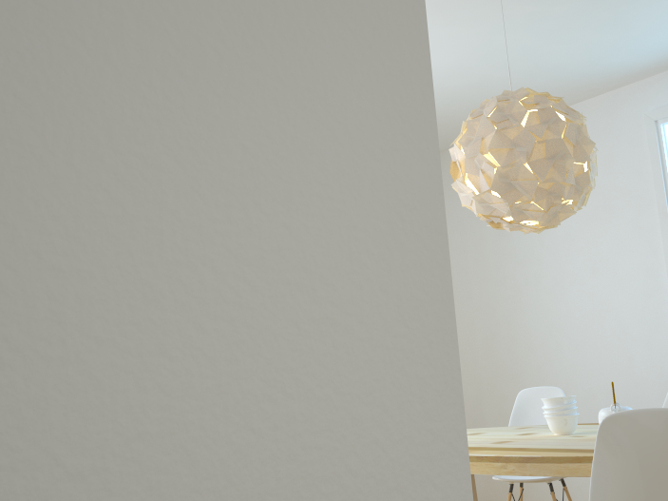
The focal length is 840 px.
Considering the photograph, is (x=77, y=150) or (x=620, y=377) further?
(x=620, y=377)

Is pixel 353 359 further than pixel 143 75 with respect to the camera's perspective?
Yes

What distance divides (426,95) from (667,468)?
6.77 feet

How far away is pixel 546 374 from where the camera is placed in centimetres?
566

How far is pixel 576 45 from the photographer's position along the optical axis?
445cm

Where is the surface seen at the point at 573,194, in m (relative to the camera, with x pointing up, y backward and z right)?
(0.23, -3.42, 0.99)

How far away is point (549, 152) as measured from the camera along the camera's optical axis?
3.33 metres

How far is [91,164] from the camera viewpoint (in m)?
0.32

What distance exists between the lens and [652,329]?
5013mm

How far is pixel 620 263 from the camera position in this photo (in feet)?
17.0

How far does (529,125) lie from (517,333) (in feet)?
9.13

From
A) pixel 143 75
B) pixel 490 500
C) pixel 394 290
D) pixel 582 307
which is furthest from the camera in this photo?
pixel 490 500

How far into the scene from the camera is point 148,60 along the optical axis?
342 millimetres

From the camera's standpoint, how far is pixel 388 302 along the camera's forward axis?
0.40 metres

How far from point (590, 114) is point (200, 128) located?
5.41m

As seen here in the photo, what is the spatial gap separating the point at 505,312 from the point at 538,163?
9.14ft

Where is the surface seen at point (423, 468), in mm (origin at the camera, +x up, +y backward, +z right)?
(-100, -392, 41)

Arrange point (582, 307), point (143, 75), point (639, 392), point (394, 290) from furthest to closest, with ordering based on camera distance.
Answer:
point (582, 307) → point (639, 392) → point (394, 290) → point (143, 75)

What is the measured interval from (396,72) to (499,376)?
228 inches

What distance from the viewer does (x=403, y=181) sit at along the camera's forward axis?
414 mm

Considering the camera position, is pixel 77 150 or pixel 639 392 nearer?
pixel 77 150

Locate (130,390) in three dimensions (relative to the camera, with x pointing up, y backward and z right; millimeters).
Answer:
(-51, -316, -74)

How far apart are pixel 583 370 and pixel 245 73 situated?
5378 mm
